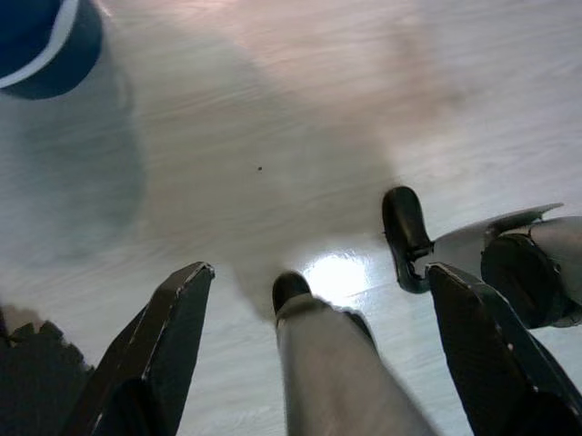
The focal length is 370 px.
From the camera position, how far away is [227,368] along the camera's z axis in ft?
1.94

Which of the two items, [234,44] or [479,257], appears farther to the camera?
[234,44]

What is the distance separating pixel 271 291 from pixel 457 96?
45.2cm

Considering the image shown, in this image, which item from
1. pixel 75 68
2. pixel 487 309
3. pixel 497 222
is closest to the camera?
pixel 487 309

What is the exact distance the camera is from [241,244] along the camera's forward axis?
23.20 inches

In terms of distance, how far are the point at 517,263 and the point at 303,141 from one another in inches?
14.46

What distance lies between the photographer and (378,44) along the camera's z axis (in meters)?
0.60

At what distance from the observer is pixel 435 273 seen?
0.357ft

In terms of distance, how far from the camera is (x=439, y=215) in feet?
2.02

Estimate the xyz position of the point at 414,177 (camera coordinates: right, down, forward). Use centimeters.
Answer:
(20.2, -6.6, 61.4)

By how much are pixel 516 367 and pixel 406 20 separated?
66.0 centimetres

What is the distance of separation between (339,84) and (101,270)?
0.48 metres

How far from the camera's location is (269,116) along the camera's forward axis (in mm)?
589

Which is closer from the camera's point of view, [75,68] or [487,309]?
[487,309]

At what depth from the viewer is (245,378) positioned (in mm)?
595

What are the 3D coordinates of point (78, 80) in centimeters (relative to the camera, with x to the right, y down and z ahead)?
(-32.0, -20.5, 54.8)

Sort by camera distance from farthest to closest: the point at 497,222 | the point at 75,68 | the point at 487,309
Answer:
the point at 75,68 > the point at 497,222 > the point at 487,309

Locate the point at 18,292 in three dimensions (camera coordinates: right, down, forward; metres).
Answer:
(-0.427, 0.118, 0.572)

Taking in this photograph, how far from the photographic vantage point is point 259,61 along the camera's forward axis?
587 mm

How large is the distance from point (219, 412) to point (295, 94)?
0.53 m

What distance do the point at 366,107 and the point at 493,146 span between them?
22.7 cm

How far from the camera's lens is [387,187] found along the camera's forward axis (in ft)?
2.01
